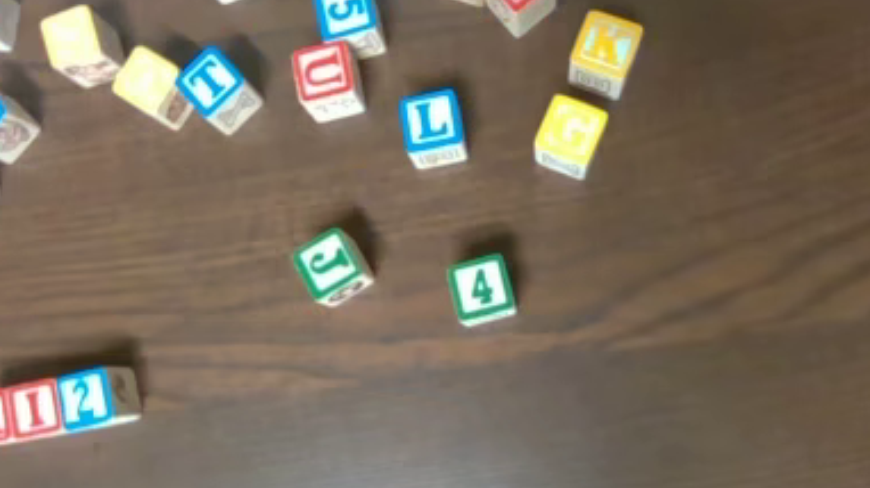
In the real world, how wide is the pale block seen at (83, 42)? Roughly is fine. Don't use digits.
four centimetres
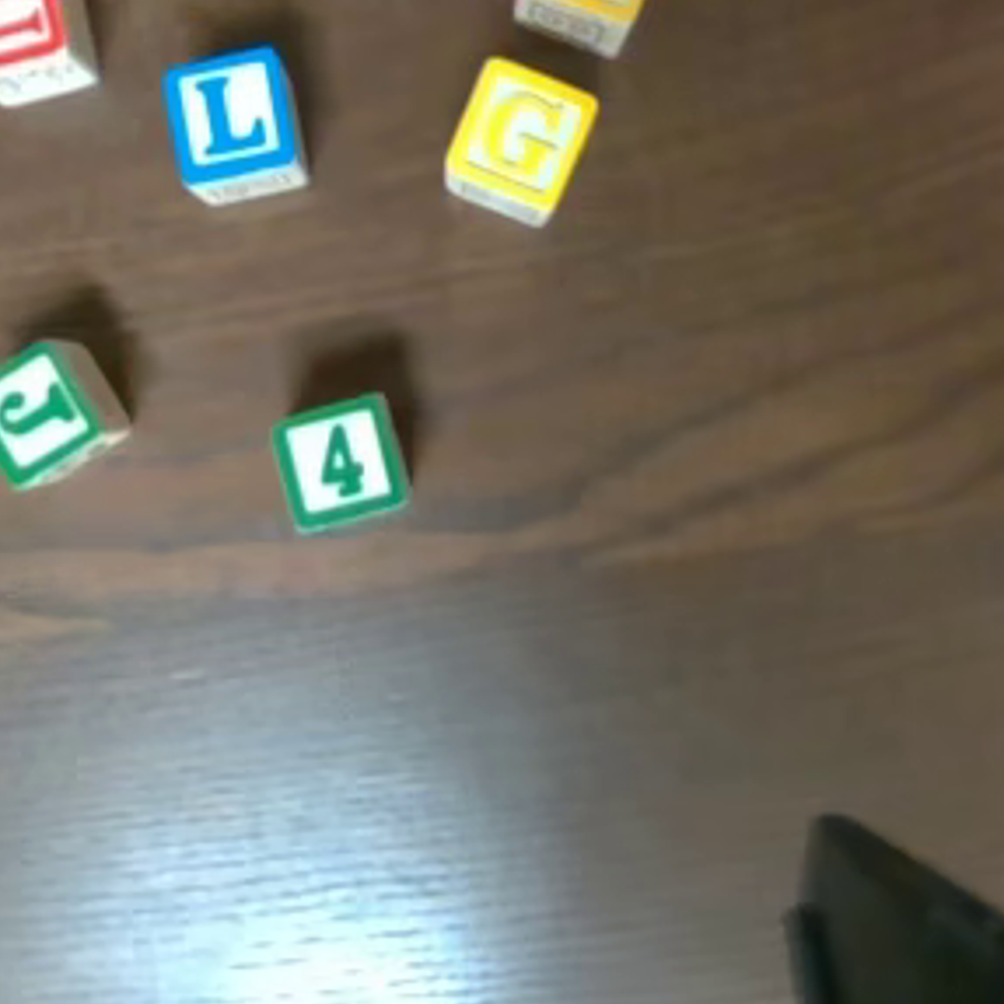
In the real world, how wide is the block seen at (522, 134)? Roughly is fine. Don't use digits.
three centimetres
